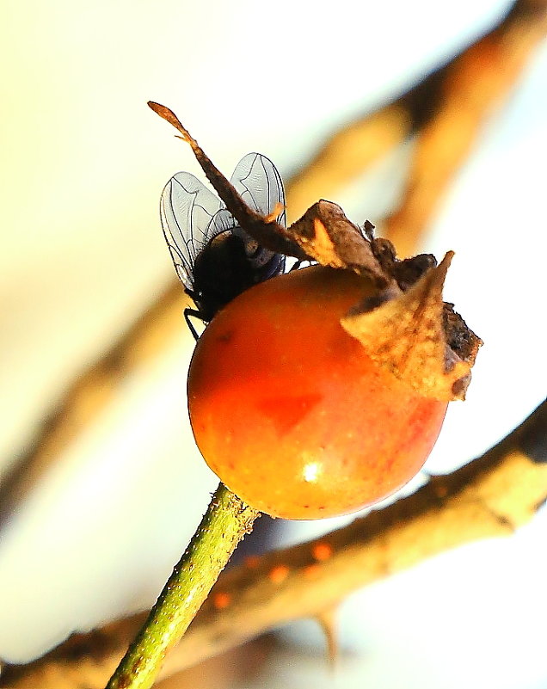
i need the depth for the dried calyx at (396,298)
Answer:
approximately 3 centimeters
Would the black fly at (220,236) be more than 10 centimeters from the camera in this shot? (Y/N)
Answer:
N
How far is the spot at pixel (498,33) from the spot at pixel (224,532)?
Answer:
approximately 4 centimeters
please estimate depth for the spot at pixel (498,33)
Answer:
approximately 6 centimeters
